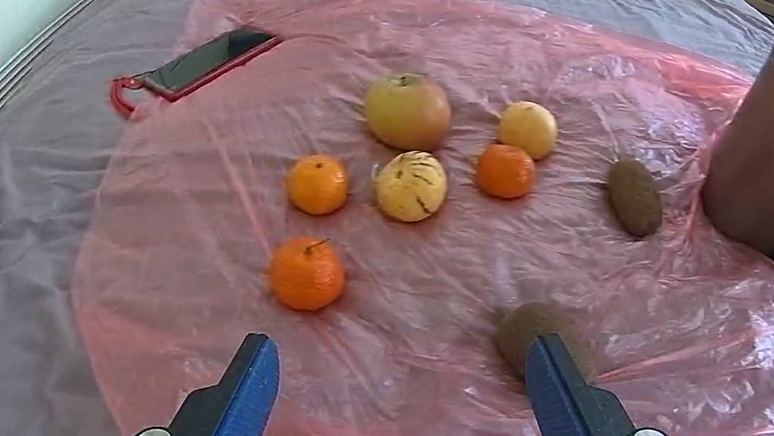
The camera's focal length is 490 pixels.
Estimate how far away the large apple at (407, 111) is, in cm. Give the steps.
True size ≈ 7.1 cm
Edges: (365, 110), (450, 113)
Size in the image = √((450 − 365)² + (113 − 110)²) = 85 px
Depth = focal length × true size ÷ size in the image = 490 × 7.1 ÷ 85 = 40.9 cm
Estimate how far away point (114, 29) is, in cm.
56.6
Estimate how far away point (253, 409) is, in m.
0.097
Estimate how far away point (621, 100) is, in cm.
46.1
